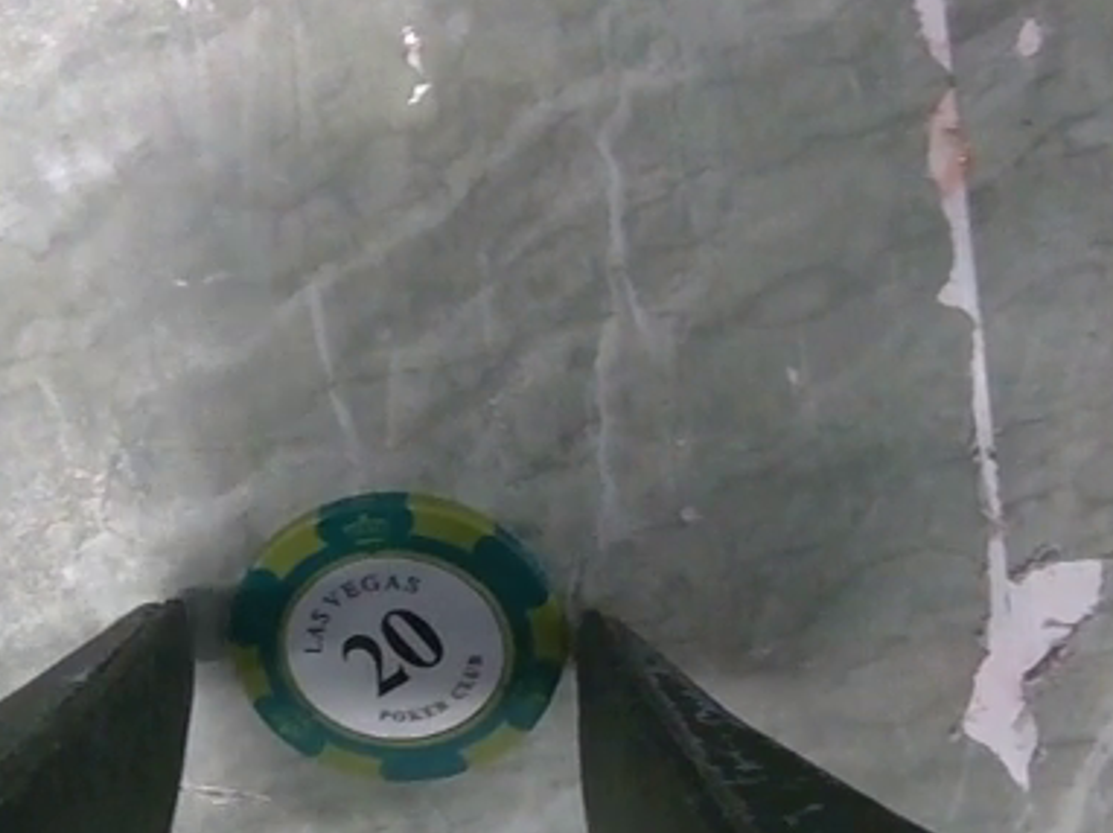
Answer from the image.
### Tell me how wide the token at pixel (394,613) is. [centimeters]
It's about 3.9 centimeters across.

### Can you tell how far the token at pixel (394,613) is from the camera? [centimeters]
I'd say 14.8 centimeters.

